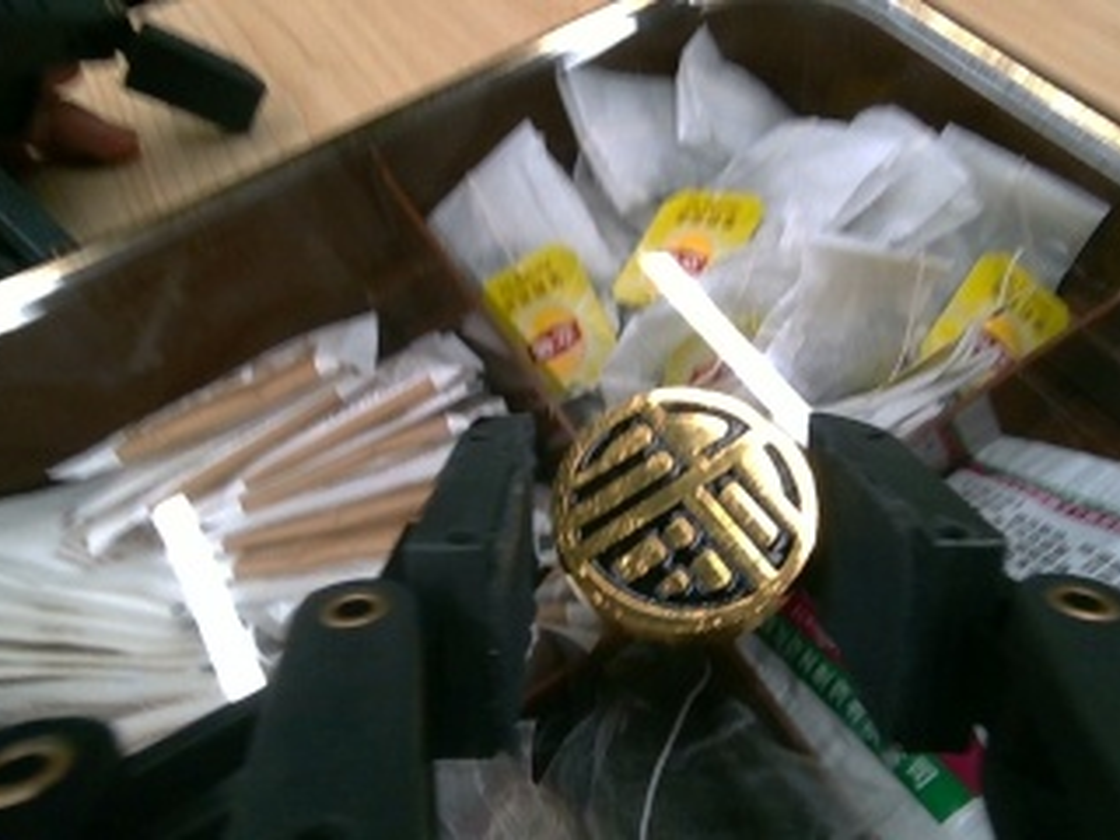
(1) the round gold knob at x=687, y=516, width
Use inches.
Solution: ~1.2 inches
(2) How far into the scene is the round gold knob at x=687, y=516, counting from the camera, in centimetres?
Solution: ~8.8 centimetres
